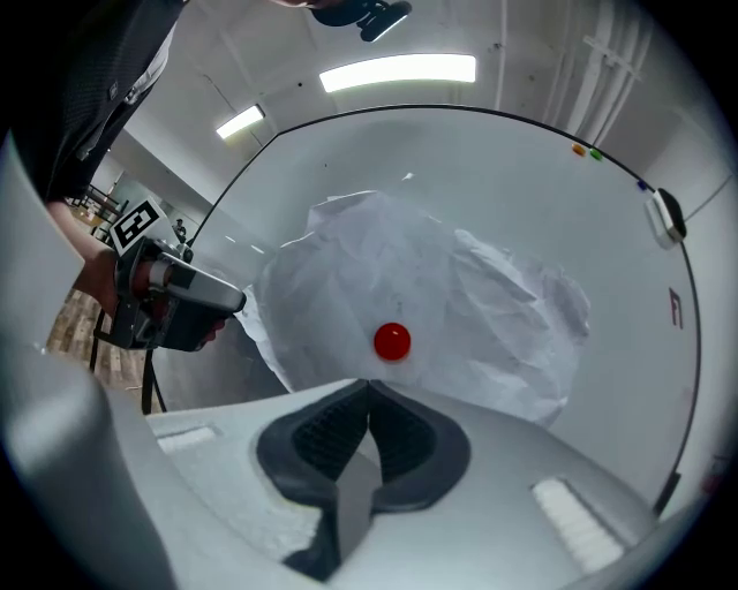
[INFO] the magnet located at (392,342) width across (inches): 1.2
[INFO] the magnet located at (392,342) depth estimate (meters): 0.138
